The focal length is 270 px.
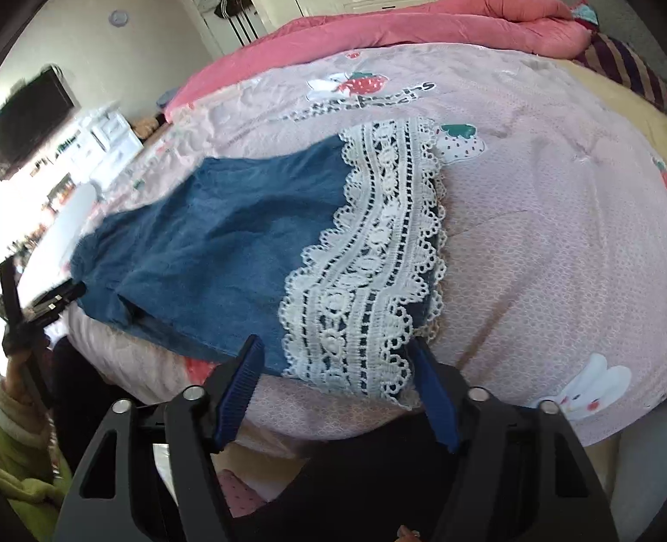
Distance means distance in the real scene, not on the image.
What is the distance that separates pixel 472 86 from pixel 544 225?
265 millimetres

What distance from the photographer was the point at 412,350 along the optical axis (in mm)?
108

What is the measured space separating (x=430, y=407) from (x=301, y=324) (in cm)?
7.2

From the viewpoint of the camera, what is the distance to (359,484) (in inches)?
4.02

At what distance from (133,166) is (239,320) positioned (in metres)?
0.842

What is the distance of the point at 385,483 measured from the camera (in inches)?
3.83

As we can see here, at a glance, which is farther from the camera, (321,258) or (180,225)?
(180,225)

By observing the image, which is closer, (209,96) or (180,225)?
(180,225)

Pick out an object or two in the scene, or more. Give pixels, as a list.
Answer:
- lace hem (373,258)

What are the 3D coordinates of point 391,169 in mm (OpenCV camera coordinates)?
(38, -67, 163)

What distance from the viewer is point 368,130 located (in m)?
0.175

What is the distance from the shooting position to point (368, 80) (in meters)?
0.366

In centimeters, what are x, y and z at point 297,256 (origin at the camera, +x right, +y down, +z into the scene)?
(-2.3, -0.9, 16.6)

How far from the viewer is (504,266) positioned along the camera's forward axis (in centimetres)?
13.0

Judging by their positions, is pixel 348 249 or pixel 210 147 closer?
pixel 348 249

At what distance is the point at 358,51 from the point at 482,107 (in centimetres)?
46.2

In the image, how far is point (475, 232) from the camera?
0.482 feet

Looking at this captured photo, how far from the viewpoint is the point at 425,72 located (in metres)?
0.333
